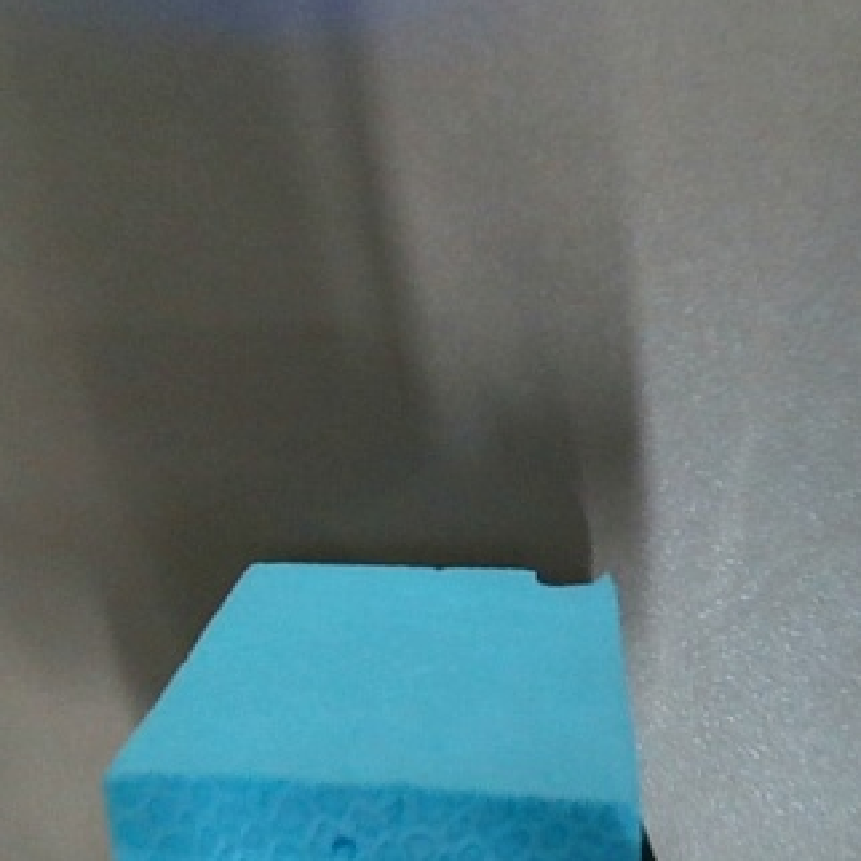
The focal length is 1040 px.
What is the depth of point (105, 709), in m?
0.179
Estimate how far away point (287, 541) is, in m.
0.172
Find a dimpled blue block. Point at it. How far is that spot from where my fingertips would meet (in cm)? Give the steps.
Where the fingertips would meet: pixel (408, 840), depth ≈ 16.4 cm
Dimpled blue block: pixel (373, 800), depth ≈ 10.8 cm
Ahead = object depth - fingertip depth = 10.8 - 16.4 = -5.6 cm
Right of the fingertips ≈ 0.0 cm
Down from the fingertips ≈ -2.5 cm
Straight-line distance = √(ahead² + right² + down²) = √((-5.6)² + 0.0² + (-2.5)²) = 6.1 cm
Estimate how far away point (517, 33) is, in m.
0.152
